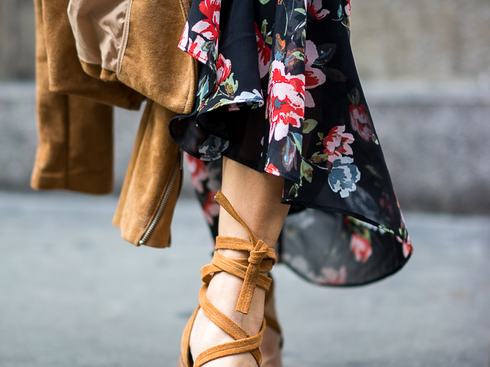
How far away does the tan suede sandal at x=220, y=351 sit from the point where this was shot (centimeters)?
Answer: 104.4 cm.
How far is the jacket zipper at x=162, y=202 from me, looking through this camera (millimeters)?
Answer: 1117 mm.
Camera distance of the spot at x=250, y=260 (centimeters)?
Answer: 104.9 cm.
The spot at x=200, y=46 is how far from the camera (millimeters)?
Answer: 1025 mm.
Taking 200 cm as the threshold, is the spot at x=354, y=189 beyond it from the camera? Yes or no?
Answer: No.
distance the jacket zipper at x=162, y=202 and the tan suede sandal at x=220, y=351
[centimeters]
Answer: 16.7 cm.
